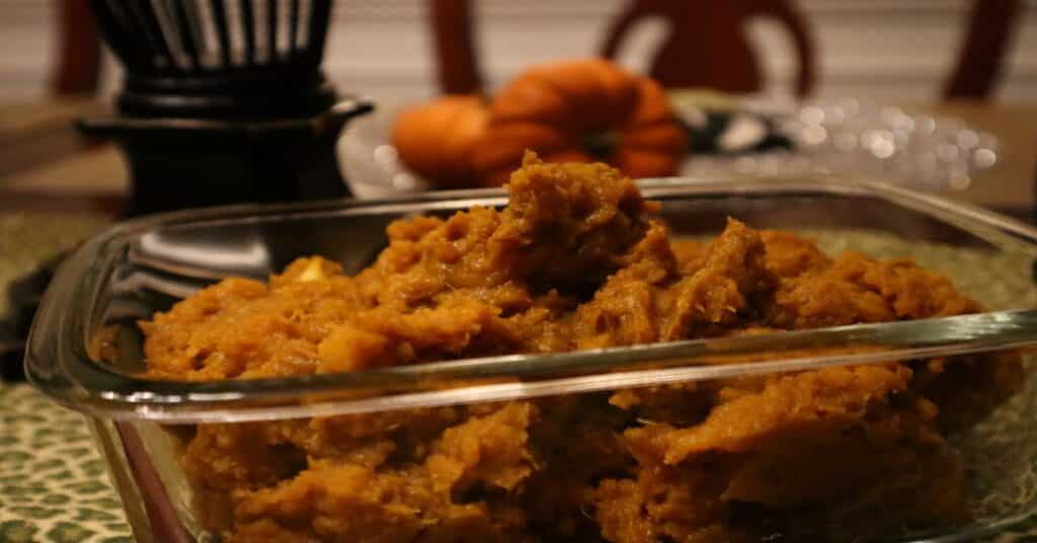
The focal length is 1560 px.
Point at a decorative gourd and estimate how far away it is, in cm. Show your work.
Location: (580, 122)
Edges: (487, 122), (676, 120)
Apparent size = sqrt((676 - 487)**2 + (122 - 120)**2) = 189 px
True size ~ 8.5 cm
Distance = focal length * true size / apparent size = 1560 * 8.5 / 189 = 70.2 cm
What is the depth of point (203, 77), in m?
0.529
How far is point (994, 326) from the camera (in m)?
0.406
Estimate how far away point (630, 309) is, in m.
0.418
